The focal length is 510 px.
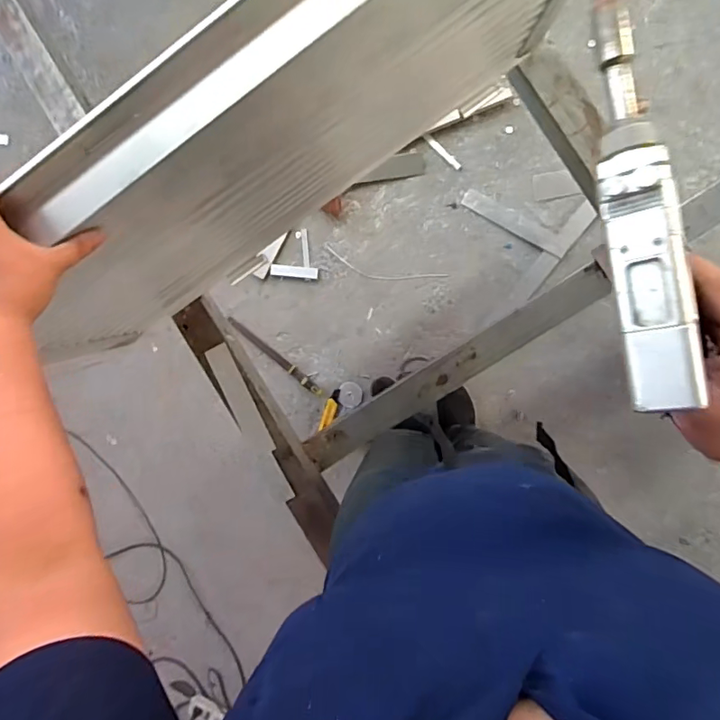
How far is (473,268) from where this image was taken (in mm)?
1448

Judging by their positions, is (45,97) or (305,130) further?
(45,97)

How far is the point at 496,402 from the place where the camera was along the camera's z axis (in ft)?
4.902

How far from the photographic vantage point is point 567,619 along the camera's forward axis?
274mm

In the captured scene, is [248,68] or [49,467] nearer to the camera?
[49,467]

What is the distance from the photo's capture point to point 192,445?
1517mm

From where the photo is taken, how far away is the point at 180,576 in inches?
61.39

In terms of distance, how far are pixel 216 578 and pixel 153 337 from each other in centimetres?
75.9

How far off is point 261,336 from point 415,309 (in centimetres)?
45.8

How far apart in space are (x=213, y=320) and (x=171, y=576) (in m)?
0.913

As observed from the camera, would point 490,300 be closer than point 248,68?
No

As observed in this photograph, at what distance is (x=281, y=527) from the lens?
4.917 feet

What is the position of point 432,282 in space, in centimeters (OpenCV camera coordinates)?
(20.7, -22.0, 145.6)

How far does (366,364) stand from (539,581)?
3.847 ft

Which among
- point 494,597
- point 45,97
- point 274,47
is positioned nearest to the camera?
point 494,597

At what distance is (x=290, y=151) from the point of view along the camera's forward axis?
2.214 feet

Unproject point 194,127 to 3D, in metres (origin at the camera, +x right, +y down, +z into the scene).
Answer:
(-0.148, -0.207, 0.455)

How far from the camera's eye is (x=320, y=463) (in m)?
1.141

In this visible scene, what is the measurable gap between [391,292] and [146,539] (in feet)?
3.411

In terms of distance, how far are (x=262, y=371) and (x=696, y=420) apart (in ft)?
4.235

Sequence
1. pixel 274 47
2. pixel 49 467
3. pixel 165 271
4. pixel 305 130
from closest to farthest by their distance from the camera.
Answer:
pixel 49 467 < pixel 274 47 < pixel 305 130 < pixel 165 271

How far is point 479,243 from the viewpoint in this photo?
143.5cm

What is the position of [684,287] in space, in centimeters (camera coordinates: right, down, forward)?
(15.9, -3.6, 25.0)
